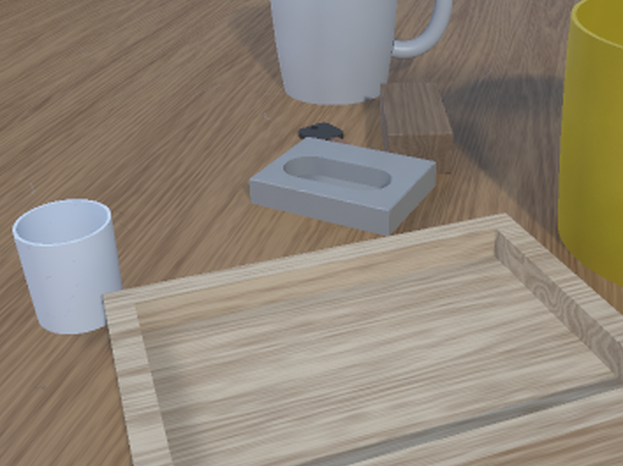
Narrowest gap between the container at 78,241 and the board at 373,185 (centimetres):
7.6
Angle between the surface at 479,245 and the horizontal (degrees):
90
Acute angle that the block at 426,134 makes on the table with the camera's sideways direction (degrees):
89
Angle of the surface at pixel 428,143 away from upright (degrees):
2
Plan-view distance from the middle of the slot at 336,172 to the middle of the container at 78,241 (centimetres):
11.8
